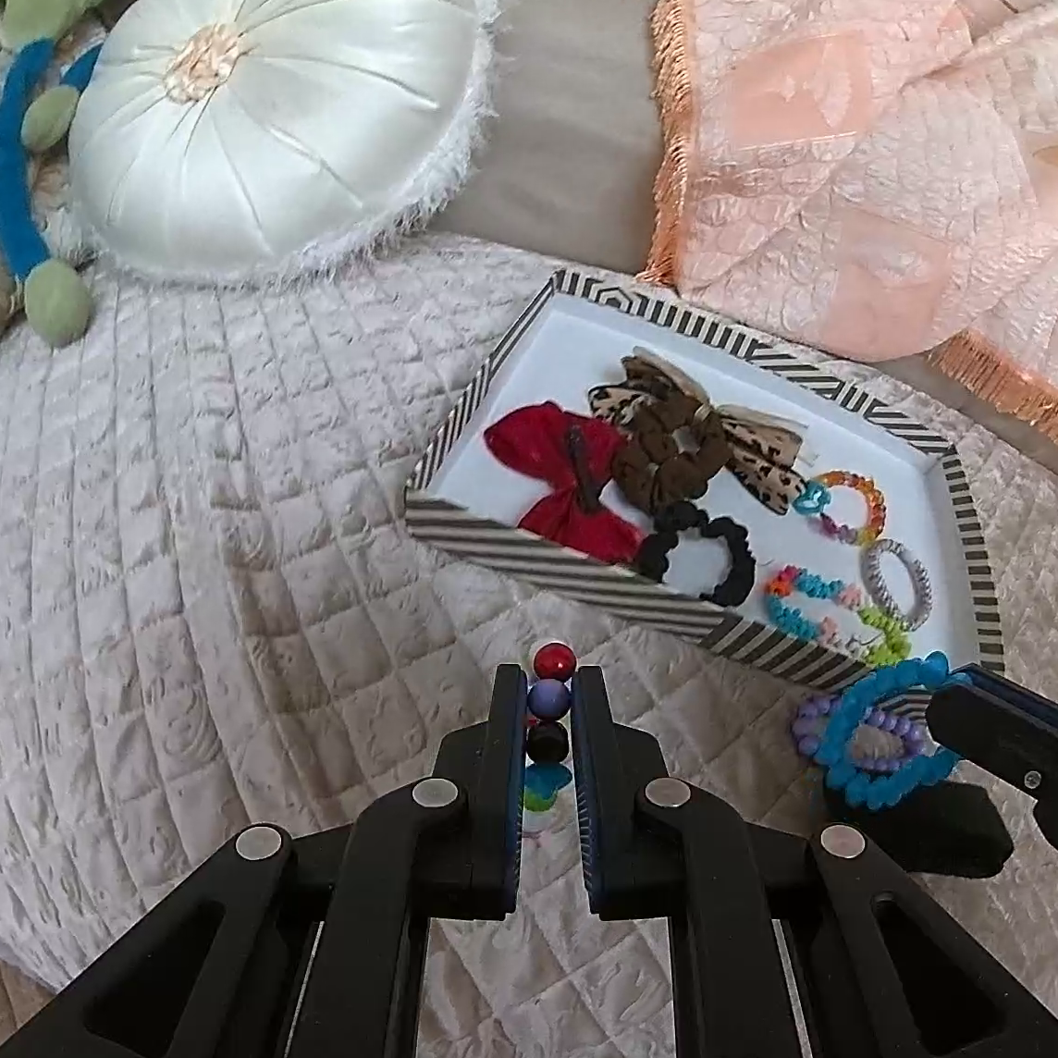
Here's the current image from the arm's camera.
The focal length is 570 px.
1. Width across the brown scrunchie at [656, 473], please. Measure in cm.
about 5.8 centimetres
